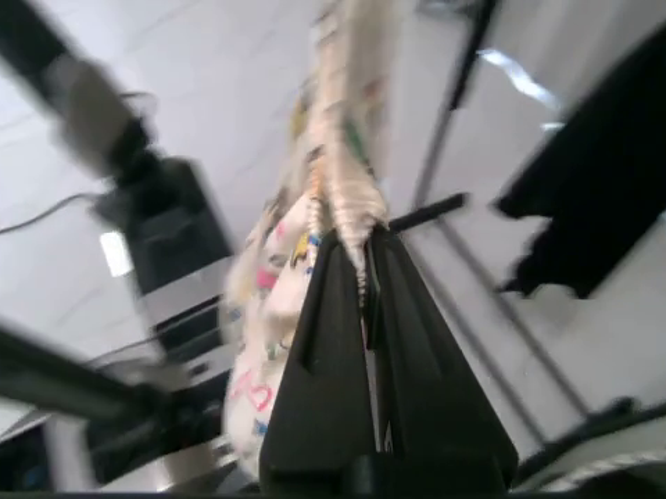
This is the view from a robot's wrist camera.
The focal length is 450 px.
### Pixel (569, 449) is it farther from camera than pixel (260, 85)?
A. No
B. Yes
A

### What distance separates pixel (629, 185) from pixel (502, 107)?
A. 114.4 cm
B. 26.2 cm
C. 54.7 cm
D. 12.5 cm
A

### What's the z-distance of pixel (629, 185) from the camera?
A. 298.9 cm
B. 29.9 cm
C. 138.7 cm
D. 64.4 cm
D

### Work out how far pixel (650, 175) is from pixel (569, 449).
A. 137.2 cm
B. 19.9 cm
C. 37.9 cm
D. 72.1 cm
D

